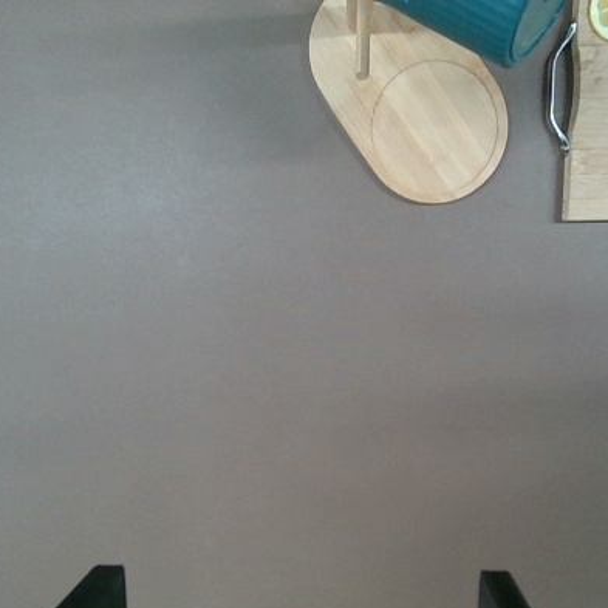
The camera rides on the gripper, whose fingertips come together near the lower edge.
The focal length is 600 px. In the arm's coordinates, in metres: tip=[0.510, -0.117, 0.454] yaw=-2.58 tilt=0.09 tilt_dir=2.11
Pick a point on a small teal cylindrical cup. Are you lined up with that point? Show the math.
Small teal cylindrical cup: at (498, 30)
Spot straight below the gripper: (331, 357)
Error right in the image ≈ 0.095 m
Error up in the image ≈ 0.212 m
Image right, in the arm's axes = (cos(yaw), sin(yaw)) = (cos(-2.58), sin(-2.58)) = (-0.846, -0.533)
Image up, in the arm's axes = (-sin(yaw), cos(yaw)) = (0.533, -0.846)
Move = error right × image right + error up × image up = 0.095 × (-0.846, -0.533) + 0.212 × (0.533, -0.846) = (0.033, -0.230) m
New position = tip + move = (0.510, -0.117) + (0.033, -0.230) = (0.543, -0.347) m
Length of the move = √(0.033² + (-0.230)²) = 0.232 m
Lined up (within 0.02 m)? 0.232 ≥ 0.02, so no
